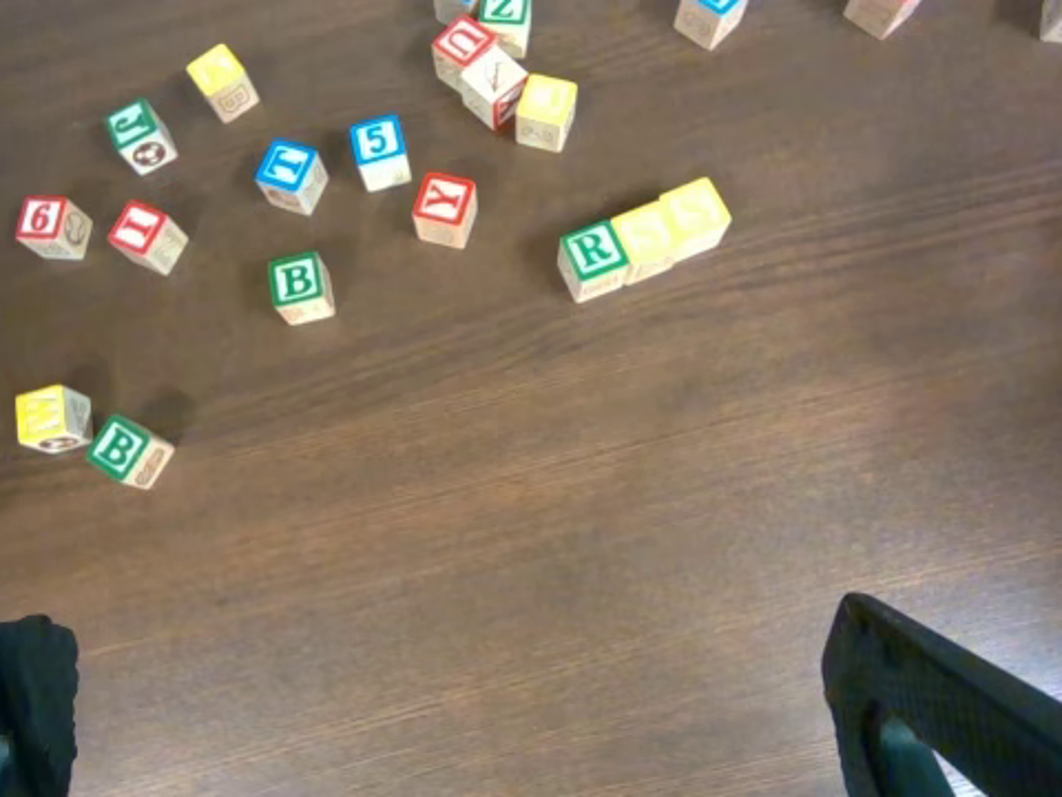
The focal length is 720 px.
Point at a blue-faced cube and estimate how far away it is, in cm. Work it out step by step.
Position in the image: (379, 142)
Edge pixels: (373, 121), (389, 187)
Apparent span = sqrt((389 - 373)^2 + (187 - 121)^2) = 68 px
True span ≈ 4.0 cm
Distance = focal length * true span / apparent span = 720 * 4.0 / 68 = 42.4 cm
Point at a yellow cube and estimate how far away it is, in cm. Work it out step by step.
Position in the image: (700, 220)
Edge pixels: (685, 186), (706, 249)
Apparent span = sqrt((706 - 685)^2 + (249 - 186)^2) = 66 px
True span ≈ 3.7 cm
Distance = focal length * true span / apparent span = 720 * 3.7 / 66 = 40.4 cm
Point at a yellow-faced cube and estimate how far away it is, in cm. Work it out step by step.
Position in the image: (56, 408)
Edge pixels: (51, 386), (55, 452)
Apparent span = sqrt((55 - 51)^2 + (452 - 386)^2) = 66 px
True span ≈ 4.0 cm
Distance = focal length * true span / apparent span = 720 * 4.0 / 66 = 43.6 cm
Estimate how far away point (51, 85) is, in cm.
52.0
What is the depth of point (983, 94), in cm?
42.6
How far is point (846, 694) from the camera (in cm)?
9.1
